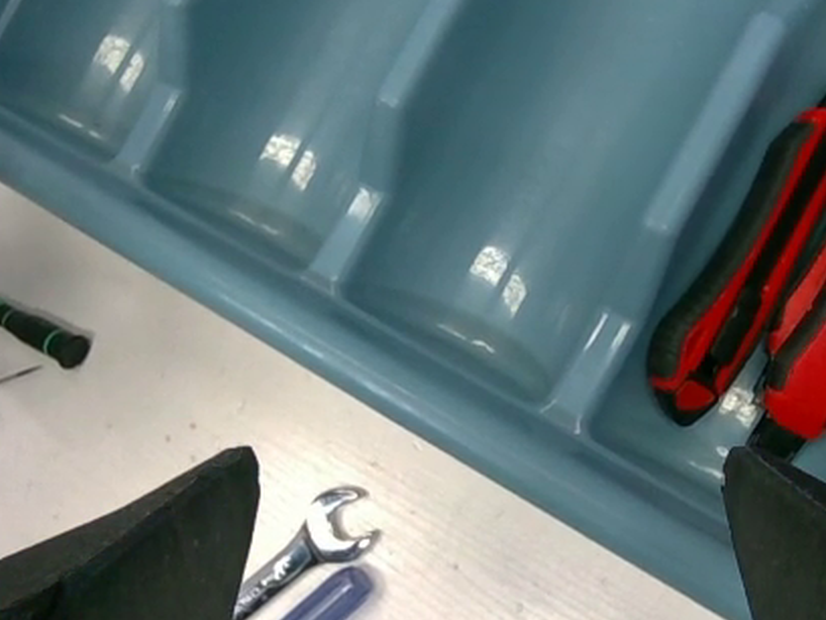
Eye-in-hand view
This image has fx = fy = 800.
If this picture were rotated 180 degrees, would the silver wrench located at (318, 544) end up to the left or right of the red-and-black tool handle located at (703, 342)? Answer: right
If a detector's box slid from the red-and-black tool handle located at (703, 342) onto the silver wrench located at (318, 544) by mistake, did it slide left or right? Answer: left
